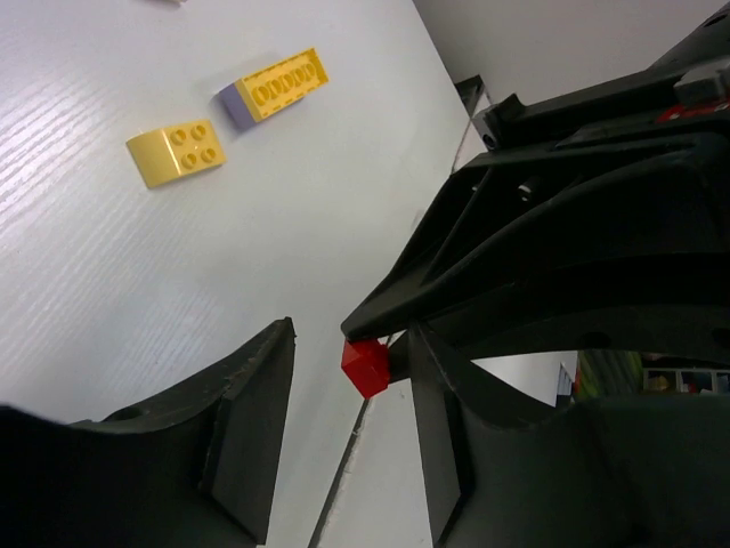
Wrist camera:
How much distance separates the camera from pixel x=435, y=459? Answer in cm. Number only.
9.7
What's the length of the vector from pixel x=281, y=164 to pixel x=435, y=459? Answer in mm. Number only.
326
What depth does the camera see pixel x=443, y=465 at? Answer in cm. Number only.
8.7
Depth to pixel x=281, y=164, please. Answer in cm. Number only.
38.1
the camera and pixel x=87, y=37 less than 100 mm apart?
no
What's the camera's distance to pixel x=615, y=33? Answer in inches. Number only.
24.1
